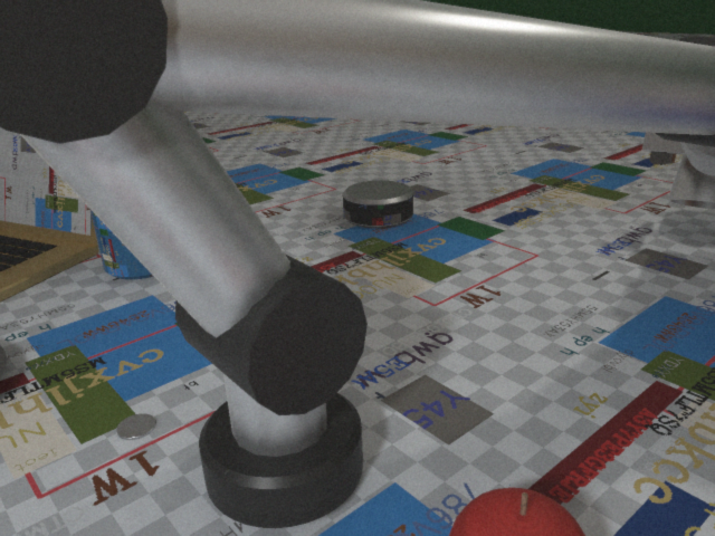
the coin near <136, 427> observed depth (cm) = 41
the can near <378, 203> distance to camera (cm) = 71
distance to the surface at <455, 414> minus distance to the surface at <283, 276> (cm) = 12
the can near <378, 203> to the surface at <202, 381> straight line (cm) = 33
the surface at <219, 278> vs the surface at <50, 190> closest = surface at <219, 278>
the surface at <10, 333> vs the surface at <305, 490> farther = surface at <10, 333>
measured depth of the surface at <202, 381> (cm) = 46
direct distance the surface at <50, 190>–the coin near <136, 427> (cm) = 40
